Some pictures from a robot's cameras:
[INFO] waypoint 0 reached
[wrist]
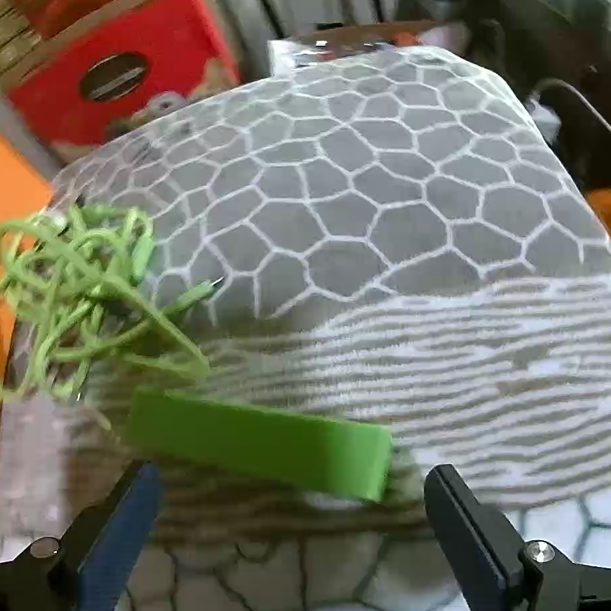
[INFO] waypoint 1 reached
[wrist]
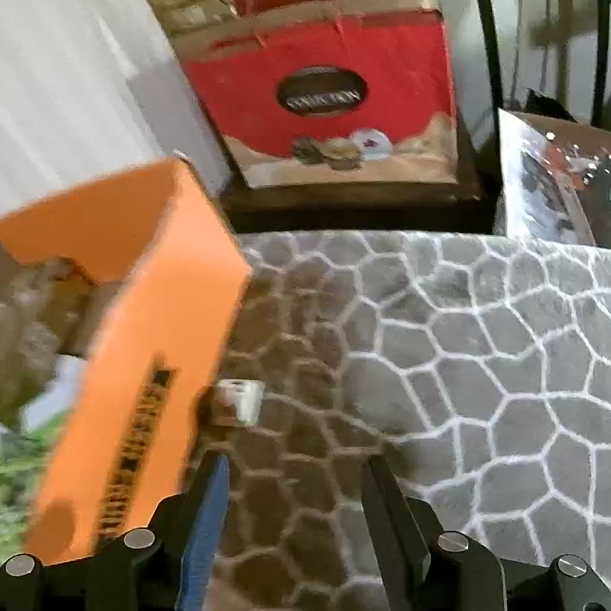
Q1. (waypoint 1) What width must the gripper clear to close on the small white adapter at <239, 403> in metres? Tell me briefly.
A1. Approximately 0.027 m.

